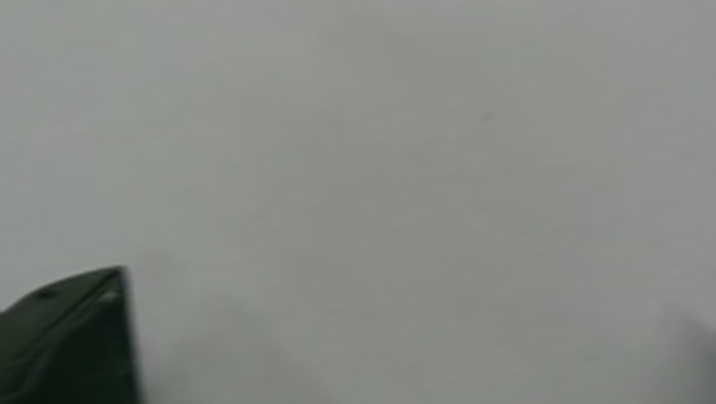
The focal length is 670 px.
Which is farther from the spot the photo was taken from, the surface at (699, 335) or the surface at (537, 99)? The surface at (537, 99).
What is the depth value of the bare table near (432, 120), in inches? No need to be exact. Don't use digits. Five inches.
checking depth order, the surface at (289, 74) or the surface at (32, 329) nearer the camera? The surface at (32, 329).
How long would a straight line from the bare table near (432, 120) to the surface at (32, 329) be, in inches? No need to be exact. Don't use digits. Three inches.
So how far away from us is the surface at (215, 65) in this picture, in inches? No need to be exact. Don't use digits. Five inches.
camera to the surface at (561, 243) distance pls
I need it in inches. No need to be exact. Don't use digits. Four inches.
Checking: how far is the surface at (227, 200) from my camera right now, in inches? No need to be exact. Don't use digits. Five inches.
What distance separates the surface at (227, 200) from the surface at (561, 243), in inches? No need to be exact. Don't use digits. Two inches.
